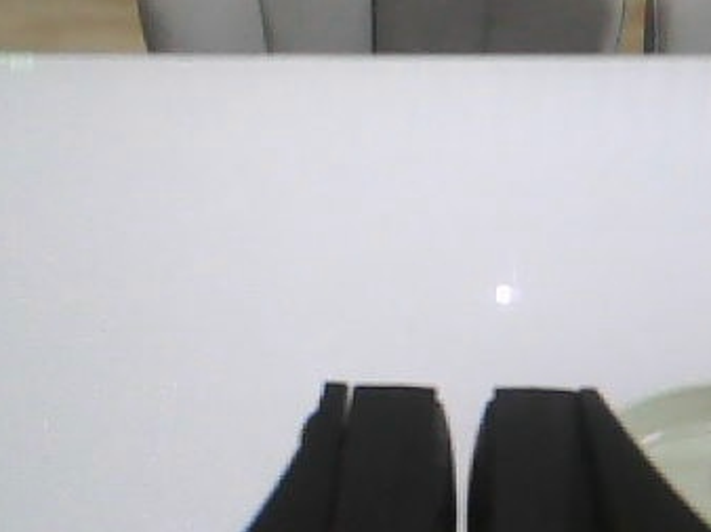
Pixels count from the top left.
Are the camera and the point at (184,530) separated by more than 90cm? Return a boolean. false
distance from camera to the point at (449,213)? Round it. about 65cm
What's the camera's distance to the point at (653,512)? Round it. about 9cm
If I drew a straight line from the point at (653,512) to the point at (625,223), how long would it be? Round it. about 57cm
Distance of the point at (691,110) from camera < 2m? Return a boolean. true
